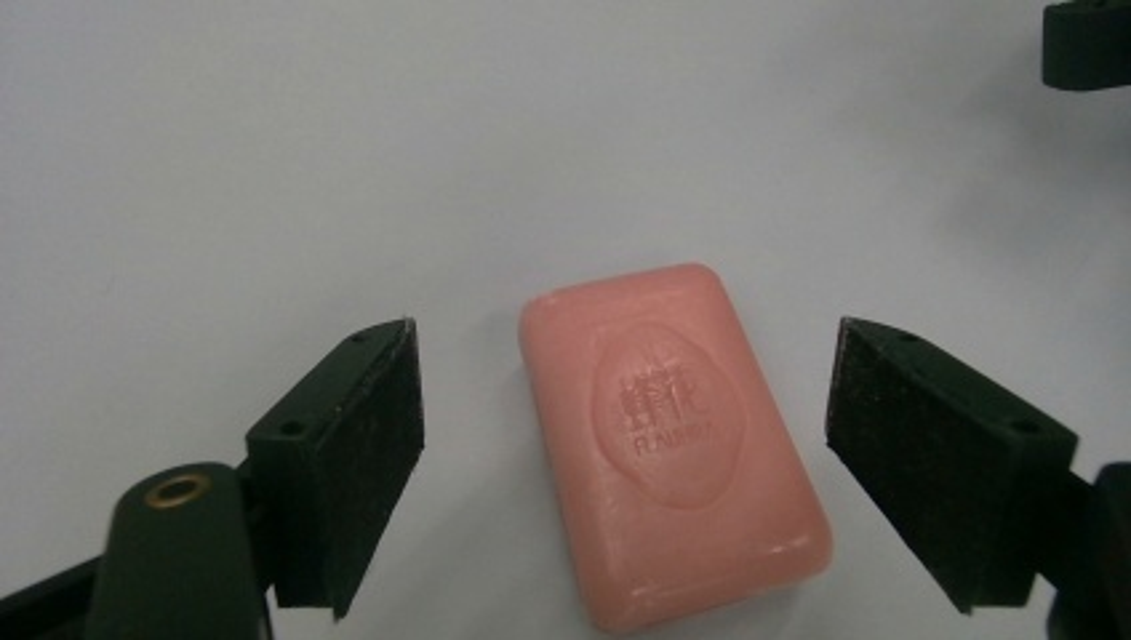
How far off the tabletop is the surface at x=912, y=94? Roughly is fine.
Approximately 0 cm

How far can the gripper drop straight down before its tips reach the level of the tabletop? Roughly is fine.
Approximately 4 cm

